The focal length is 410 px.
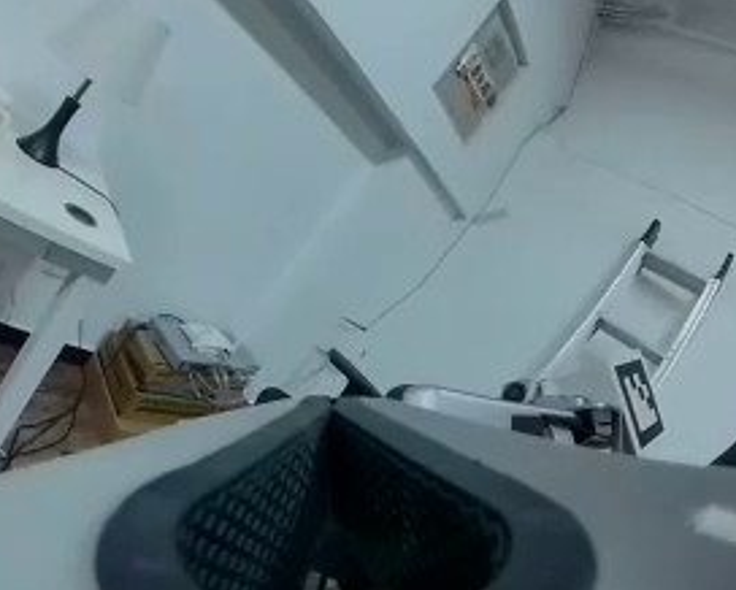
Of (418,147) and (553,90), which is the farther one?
(553,90)

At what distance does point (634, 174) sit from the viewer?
1.829 metres

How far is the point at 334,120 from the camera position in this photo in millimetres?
1386

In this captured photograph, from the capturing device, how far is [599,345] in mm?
1719

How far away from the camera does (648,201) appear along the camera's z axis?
1.774 metres

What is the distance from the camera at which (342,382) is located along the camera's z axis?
2257 millimetres

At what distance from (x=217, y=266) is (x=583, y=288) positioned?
158.7 cm

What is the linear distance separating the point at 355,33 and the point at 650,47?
6.503 feet

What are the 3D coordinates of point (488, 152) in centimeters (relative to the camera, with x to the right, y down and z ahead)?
(60.7, -68.0, 190.5)

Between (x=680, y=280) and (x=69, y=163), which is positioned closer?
(x=69, y=163)

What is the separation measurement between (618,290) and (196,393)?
1700 mm

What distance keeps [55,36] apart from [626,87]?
2.573m

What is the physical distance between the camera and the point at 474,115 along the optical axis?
1.715 metres

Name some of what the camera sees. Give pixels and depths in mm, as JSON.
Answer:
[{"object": "lamp", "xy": [93, 69], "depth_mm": 532}]

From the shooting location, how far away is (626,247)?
1.777 m

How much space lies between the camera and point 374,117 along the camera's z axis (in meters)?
1.478

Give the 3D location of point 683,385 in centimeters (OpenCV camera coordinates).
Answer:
(125.4, 41.2, 148.1)

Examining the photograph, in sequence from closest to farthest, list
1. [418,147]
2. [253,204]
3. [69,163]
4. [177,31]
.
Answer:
1. [69,163]
2. [177,31]
3. [253,204]
4. [418,147]
